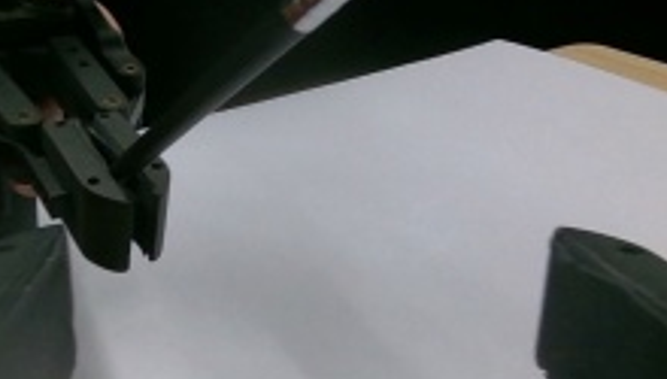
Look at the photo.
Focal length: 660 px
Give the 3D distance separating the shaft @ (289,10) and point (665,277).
65 mm.
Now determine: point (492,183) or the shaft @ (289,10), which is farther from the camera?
Point (492,183).
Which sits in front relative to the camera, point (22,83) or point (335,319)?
Point (22,83).
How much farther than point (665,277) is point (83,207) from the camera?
71 mm.
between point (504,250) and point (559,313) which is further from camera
Point (504,250).
